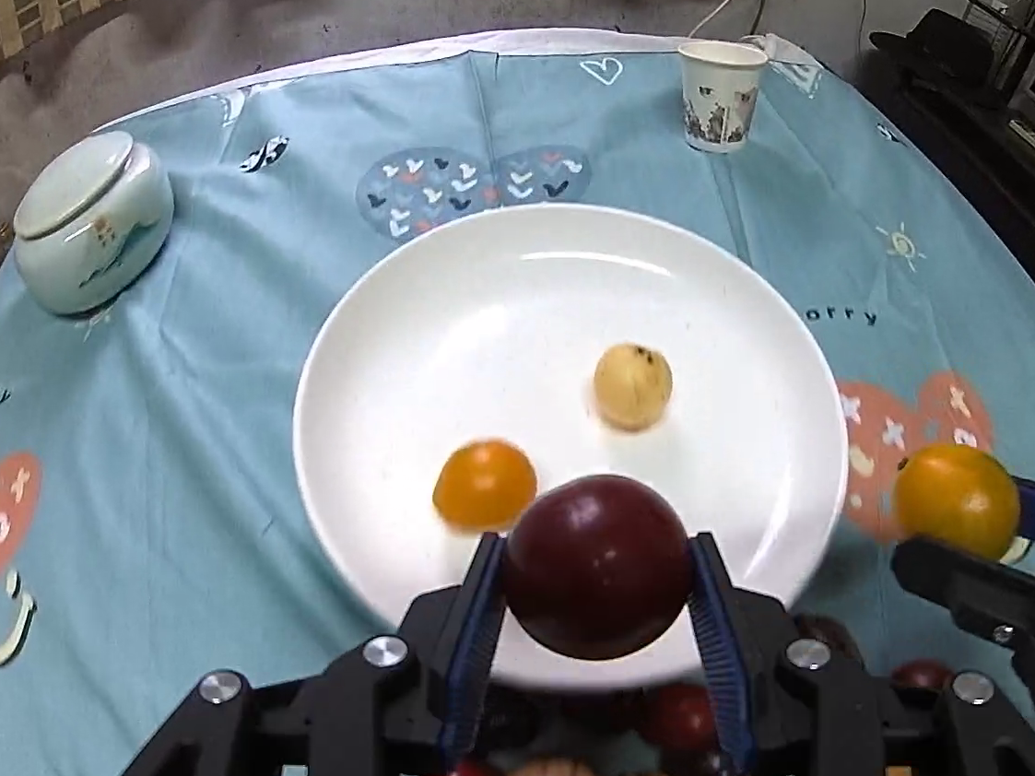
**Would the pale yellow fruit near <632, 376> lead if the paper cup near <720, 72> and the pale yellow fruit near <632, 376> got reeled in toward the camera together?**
Yes

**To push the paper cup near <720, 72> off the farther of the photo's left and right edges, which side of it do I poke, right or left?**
Right

